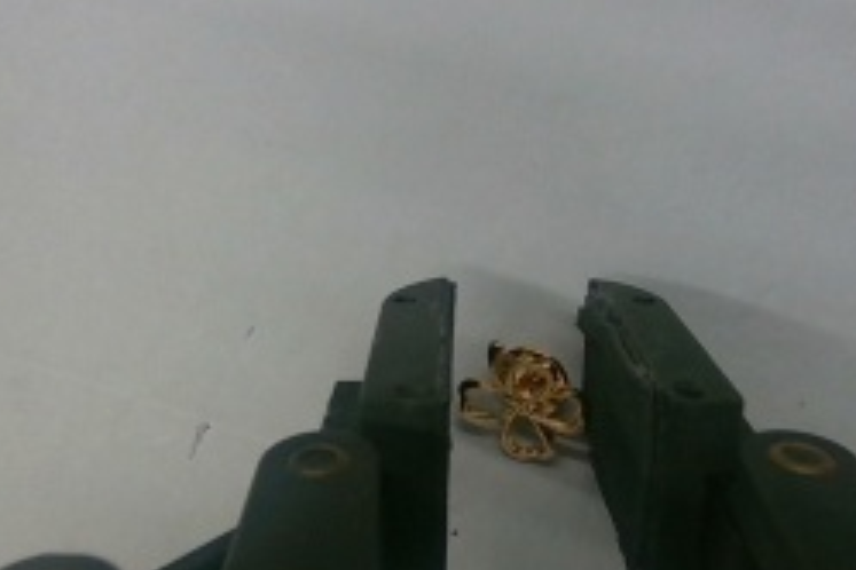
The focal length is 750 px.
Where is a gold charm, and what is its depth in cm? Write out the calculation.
Location: (520, 400)
Opposite edges: (489, 372), (573, 442)
Apparent size = √((573 − 489)² + (442 − 372)²) = 109 px
Real size ≈ 1.7 cm
Depth = focal length × real size ÷ apparent size = 750 × 1.7 ÷ 109 = 11.7 cm
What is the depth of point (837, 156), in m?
0.113
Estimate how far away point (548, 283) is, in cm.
11.7
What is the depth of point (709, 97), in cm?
11.7
